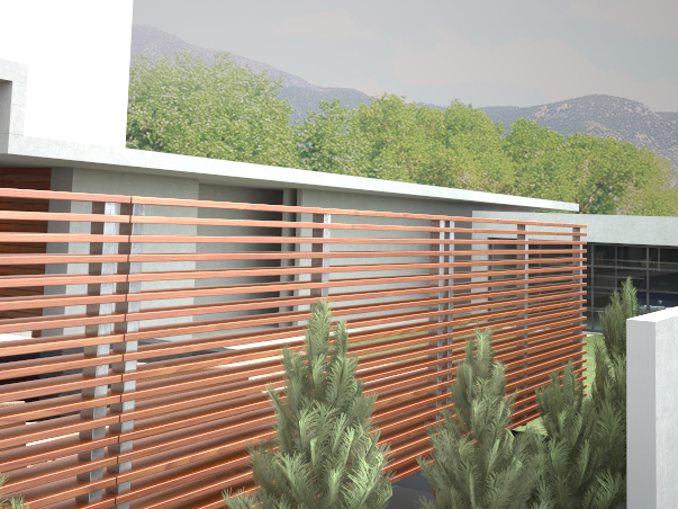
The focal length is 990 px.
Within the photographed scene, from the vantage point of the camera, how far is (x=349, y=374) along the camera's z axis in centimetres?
426

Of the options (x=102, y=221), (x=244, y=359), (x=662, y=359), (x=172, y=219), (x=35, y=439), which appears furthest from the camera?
(x=662, y=359)

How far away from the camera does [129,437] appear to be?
4.44m

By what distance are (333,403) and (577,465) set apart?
3759 millimetres

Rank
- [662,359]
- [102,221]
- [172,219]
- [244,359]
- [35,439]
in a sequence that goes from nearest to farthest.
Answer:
1. [35,439]
2. [102,221]
3. [172,219]
4. [244,359]
5. [662,359]

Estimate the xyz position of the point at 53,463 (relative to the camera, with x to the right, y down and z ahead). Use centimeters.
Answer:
(-118, 86, 419)

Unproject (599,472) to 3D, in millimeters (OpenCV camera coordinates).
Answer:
(1818, 1502, 7518)

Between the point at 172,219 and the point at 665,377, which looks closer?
the point at 172,219

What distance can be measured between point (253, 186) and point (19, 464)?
17506 millimetres

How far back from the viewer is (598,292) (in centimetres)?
2465

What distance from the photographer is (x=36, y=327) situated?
153 inches

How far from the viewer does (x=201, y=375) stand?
5.02 meters

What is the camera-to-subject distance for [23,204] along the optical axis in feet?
52.8

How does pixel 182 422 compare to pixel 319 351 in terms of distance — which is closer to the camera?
pixel 319 351

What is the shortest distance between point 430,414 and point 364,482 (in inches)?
123

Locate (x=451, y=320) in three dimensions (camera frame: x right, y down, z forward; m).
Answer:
(0.83, 0.48, 7.68)

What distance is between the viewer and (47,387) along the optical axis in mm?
3970

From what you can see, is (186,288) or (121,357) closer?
(121,357)

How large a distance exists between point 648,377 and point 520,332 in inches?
83.2

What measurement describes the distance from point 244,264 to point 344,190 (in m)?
2.75

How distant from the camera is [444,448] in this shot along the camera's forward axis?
230 inches

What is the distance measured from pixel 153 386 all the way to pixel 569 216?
21189 mm

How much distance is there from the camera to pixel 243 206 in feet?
16.8
